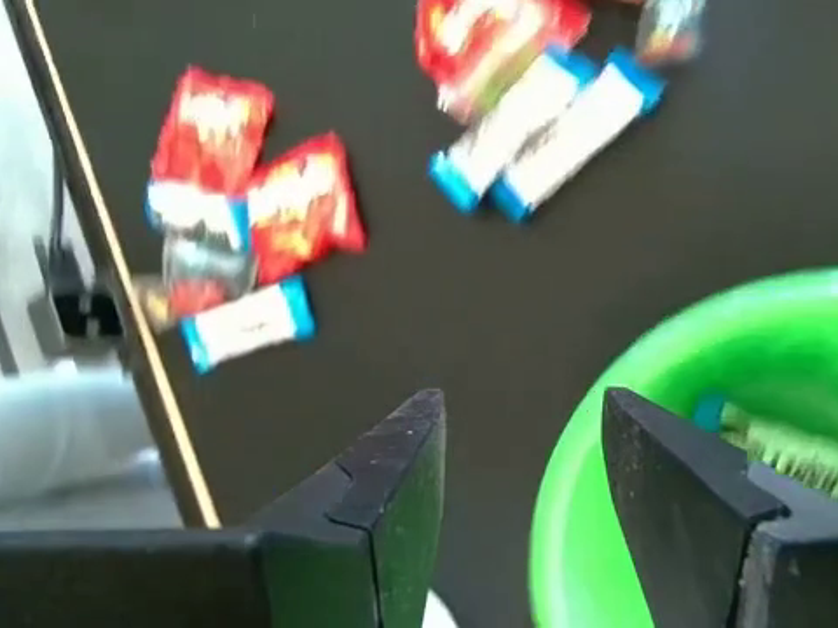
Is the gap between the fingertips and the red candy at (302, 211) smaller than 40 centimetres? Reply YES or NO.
YES

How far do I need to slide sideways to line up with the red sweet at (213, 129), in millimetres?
left by 184 millimetres

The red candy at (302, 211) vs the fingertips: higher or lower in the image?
higher

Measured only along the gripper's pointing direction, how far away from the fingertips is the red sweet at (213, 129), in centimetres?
roughly 29.0 centimetres

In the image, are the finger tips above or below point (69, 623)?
above

